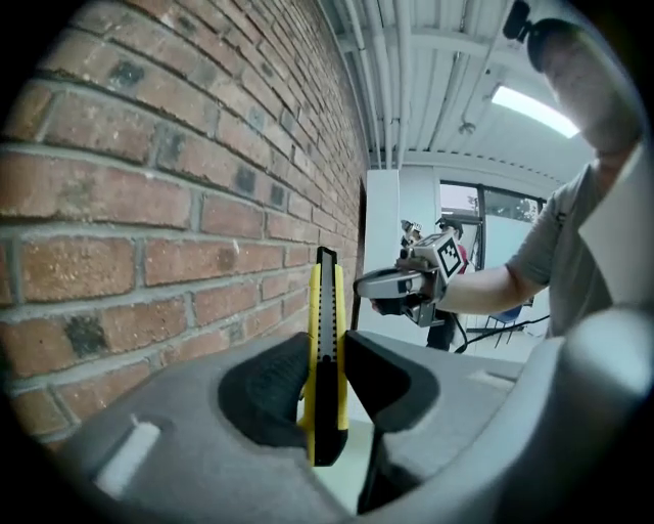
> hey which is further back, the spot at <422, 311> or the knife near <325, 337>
The spot at <422, 311>.
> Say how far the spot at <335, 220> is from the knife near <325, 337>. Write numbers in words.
Fifty-nine centimetres.
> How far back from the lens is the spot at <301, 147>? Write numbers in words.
Thirty-four centimetres.
